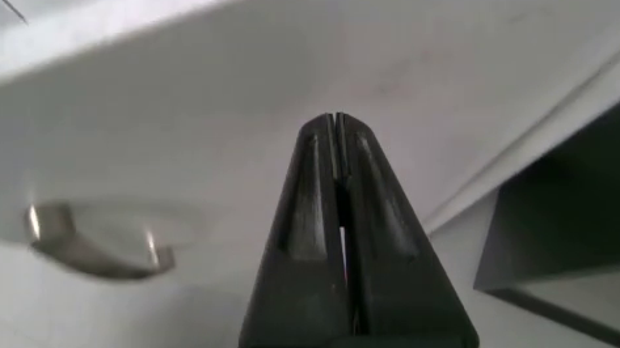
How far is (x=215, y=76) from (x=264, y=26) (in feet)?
0.08

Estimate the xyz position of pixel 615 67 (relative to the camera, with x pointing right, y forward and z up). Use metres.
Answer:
(0.156, 0.217, 0.055)

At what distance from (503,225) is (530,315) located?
23.2 cm

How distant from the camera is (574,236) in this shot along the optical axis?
531 mm

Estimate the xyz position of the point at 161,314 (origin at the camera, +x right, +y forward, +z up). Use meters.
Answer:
(-0.316, 0.929, -0.300)

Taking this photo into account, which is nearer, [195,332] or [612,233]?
[612,233]

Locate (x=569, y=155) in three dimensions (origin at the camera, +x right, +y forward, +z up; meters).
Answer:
(0.375, 0.622, 0.028)

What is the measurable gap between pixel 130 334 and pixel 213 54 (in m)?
0.96

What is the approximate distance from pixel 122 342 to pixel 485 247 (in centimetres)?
78.1

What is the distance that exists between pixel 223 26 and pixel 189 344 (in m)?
0.93

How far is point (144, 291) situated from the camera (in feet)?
3.08

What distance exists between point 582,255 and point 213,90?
51.3cm

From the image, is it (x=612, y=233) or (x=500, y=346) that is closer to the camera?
(x=612, y=233)

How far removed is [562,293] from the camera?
0.65 metres

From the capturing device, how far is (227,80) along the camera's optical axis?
13.1 centimetres

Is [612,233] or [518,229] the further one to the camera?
[518,229]

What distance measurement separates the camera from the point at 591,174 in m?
0.54

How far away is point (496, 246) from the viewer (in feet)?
2.67

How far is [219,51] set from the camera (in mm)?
117

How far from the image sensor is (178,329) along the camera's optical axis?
0.92m

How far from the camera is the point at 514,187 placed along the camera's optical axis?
2.650 ft
